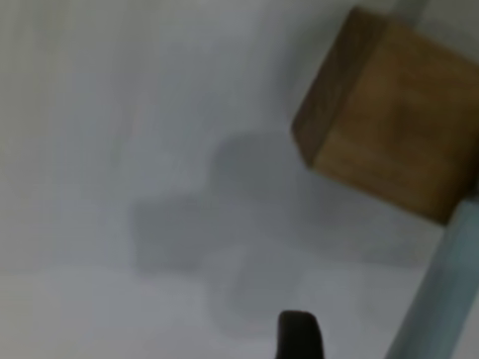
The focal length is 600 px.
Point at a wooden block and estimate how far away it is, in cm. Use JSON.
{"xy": [402, 119], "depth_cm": 12.3}
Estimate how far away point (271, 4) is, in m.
0.140
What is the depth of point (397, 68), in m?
0.120
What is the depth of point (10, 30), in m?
0.141
